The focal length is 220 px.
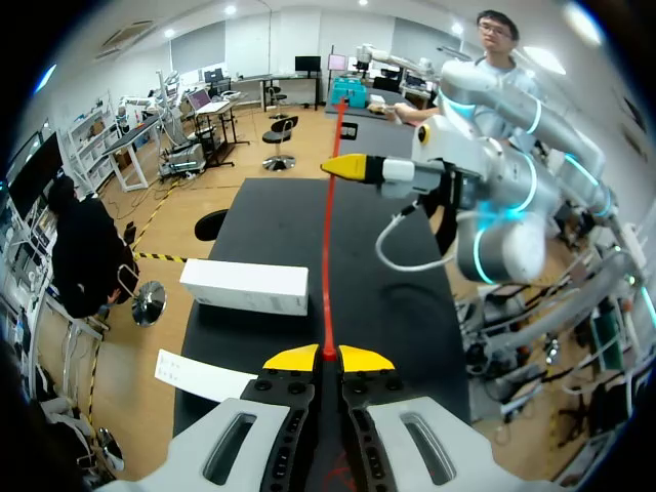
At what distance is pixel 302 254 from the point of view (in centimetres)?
58.2

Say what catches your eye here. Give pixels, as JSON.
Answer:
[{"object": "taut red strand", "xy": [325, 257]}]

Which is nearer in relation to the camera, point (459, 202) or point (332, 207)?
point (459, 202)

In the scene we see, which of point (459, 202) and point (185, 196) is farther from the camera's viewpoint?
point (185, 196)

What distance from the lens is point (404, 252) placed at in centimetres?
61.4

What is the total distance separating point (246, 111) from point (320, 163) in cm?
285.9

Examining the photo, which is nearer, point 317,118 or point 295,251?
point 295,251

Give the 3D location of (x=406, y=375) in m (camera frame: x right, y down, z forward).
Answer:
(0.162, 0.269, 0.405)

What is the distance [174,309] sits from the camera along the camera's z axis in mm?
1187

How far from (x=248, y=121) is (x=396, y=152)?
3016mm

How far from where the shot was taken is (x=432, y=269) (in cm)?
58.6

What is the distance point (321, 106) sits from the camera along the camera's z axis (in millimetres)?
3962

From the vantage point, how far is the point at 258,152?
8.179ft

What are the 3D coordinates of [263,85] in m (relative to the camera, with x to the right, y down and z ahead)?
(-1.388, -3.400, 3.261)

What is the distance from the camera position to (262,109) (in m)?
3.691

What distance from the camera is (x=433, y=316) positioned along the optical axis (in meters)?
0.498

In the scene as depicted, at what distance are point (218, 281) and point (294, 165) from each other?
7.271 ft

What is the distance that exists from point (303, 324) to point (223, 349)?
19.5cm
